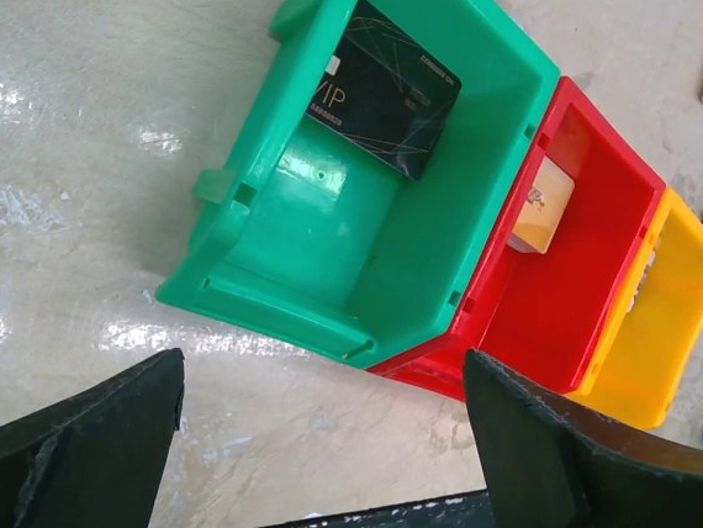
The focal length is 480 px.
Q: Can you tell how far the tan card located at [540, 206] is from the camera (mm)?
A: 312 millimetres
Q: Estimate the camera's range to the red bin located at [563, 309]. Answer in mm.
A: 306 millimetres
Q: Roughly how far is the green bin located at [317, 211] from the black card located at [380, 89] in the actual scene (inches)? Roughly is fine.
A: 3 inches
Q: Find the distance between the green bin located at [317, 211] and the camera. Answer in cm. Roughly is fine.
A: 27 centimetres
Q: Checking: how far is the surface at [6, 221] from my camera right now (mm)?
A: 202 millimetres
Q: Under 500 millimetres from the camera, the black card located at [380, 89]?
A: yes
